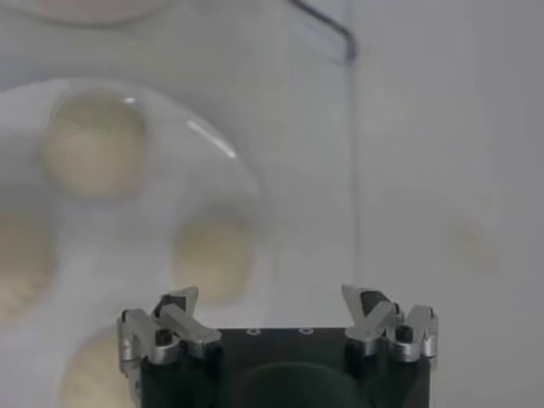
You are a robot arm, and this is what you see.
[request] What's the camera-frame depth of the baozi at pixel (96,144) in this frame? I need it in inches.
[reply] 12.9in
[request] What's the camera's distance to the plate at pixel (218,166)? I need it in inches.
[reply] 16.3in
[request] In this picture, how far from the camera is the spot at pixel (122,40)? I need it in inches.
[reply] 14.5in
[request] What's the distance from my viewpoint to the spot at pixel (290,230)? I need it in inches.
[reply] 18.6in
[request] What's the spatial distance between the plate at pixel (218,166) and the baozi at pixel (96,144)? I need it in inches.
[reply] 5.2in
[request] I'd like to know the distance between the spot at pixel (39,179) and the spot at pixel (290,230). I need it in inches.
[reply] 11.2in
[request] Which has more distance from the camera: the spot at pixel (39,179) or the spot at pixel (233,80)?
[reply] the spot at pixel (233,80)
